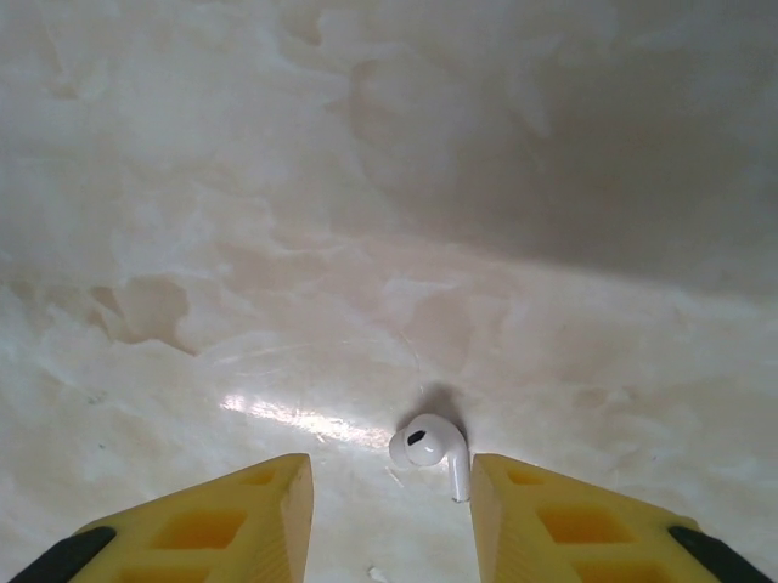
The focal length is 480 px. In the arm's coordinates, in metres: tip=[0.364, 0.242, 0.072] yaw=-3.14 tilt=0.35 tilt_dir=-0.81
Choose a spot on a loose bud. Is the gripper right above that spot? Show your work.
Loose bud: at (429, 448)
Spot straight below the gripper: (437, 370)
Gap right in the picture ≈ -0.001 m
Gap up in the picture ≈ -0.022 m
Picture right, in the arm's axes = (cos(yaw), sin(yaw)) = (cos(-3.14), sin(-3.14)) = (-1.000, -0.002)
Picture up, in the arm's axes = (-sin(yaw), cos(yaw)) = (0.002, -1.000)
Move = gap right · picture right + gap up · picture up = -0.001 · (-1.000, -0.002) + (-0.022) · (0.002, -1.000) = (0.001, 0.022) m
Goal = tip + move = (0.364, 0.242) + (0.001, 0.022) = (0.365, 0.264) m
Distance to move = √(0.001² + 0.022²) = 0.022 m
Lined up (within 0.02 m)? 0.022 ≥ 0.02, so no
